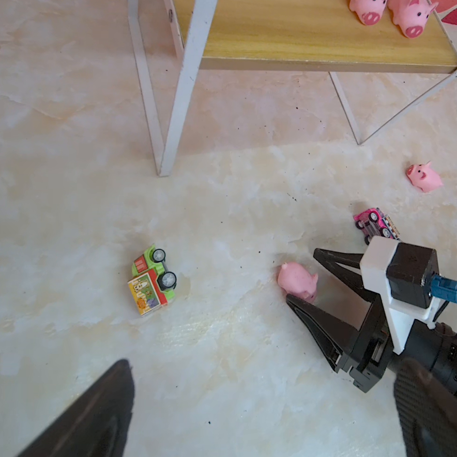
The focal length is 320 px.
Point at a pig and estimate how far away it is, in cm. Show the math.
Position in the image: (294, 276)
Edge pixels: (278, 273), (317, 287)
Span in the image = √((317 − 278)² + (287 − 273)²) = 41 px
Physical span ≈ 4.5 cm
Depth = focal length × physical span / span in the image = 320 × 4.5 / 41 = 35.1 cm
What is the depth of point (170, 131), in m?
0.263
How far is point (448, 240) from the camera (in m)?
0.458
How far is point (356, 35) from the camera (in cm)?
27.7
